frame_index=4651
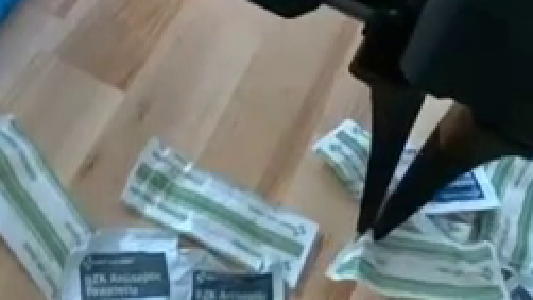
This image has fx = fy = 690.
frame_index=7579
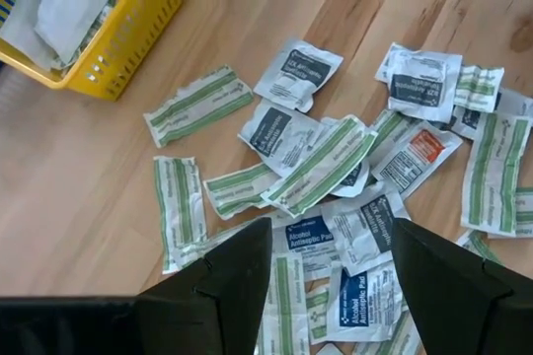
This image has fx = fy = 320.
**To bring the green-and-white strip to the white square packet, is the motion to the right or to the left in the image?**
right

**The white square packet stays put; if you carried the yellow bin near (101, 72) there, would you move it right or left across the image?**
right

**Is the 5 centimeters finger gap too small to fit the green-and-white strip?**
no

